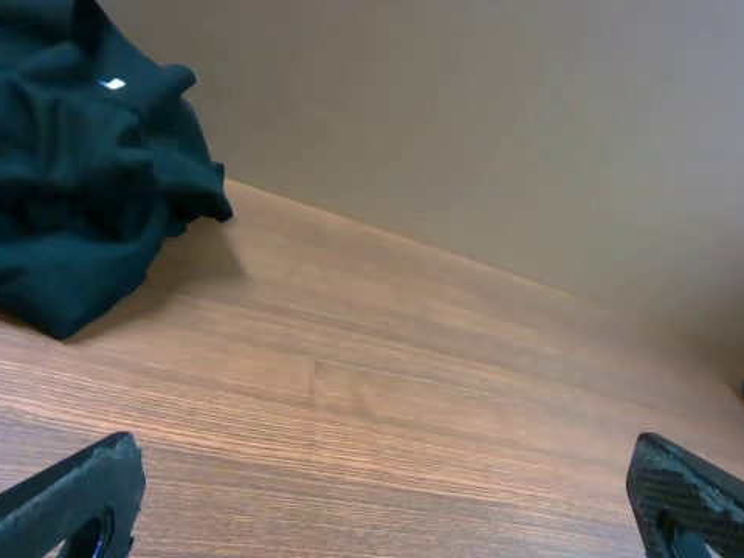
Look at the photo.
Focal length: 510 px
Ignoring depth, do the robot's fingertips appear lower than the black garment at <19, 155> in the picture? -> Yes
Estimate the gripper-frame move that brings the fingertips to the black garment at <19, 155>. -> Left: 0.219 metres, then up: 0.009 metres, then forward: 0.224 metres
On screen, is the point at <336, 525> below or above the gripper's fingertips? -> Below
